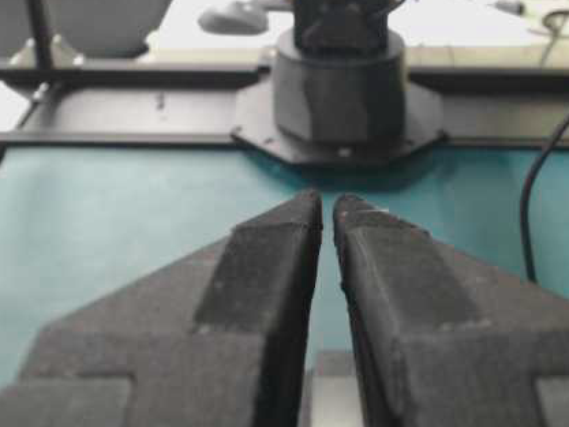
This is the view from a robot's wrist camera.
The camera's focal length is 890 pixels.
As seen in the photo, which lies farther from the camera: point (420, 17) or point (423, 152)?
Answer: point (420, 17)
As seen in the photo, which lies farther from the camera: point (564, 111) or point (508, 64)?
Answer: point (508, 64)
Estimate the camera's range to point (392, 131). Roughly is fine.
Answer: 77 cm
